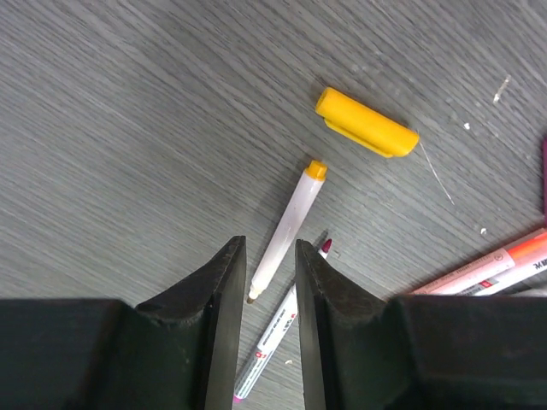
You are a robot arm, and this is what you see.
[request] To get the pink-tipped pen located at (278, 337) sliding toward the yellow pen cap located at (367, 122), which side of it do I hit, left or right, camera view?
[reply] left
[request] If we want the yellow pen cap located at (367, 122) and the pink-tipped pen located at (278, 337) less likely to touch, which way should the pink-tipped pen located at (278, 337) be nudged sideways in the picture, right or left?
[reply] left
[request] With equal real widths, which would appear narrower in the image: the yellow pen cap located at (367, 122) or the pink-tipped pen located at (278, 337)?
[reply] the pink-tipped pen
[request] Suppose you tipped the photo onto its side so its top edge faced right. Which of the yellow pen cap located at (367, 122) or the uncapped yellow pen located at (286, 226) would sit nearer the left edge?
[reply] the uncapped yellow pen
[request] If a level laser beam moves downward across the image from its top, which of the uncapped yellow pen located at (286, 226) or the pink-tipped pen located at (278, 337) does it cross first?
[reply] the uncapped yellow pen
